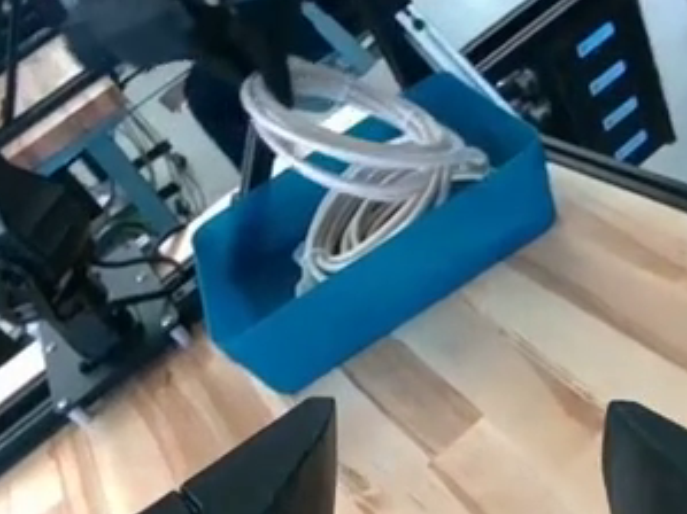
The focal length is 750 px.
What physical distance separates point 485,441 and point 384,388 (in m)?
0.095

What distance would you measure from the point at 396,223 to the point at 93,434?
0.317m

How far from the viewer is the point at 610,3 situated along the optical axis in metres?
0.752

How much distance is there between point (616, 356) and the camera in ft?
1.325

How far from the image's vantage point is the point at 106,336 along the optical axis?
0.669 m

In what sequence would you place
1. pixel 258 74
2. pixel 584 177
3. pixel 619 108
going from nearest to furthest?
pixel 258 74, pixel 584 177, pixel 619 108

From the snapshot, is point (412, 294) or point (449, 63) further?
point (449, 63)

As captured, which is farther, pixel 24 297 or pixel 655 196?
pixel 24 297

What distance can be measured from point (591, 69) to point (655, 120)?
0.346 feet

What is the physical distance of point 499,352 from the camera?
0.455 meters

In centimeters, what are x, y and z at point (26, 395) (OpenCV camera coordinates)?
(-29.7, 13.3, 72.0)

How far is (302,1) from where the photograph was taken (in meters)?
0.415

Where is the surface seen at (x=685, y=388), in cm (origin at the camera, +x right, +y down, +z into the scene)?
(17.7, 6.8, 36.5)

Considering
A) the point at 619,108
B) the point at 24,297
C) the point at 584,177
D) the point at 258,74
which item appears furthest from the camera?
the point at 619,108

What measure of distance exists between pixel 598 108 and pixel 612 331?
1.407 feet

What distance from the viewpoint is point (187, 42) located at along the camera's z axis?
437 mm

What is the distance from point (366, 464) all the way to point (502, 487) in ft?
0.305

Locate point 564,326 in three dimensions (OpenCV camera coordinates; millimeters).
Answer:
(135, 43, 442)

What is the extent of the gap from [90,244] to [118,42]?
263mm

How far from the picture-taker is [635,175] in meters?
0.518

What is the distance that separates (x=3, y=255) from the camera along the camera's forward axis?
58.9 cm

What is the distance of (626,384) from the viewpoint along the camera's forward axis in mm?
385

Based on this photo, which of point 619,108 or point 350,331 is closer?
point 350,331
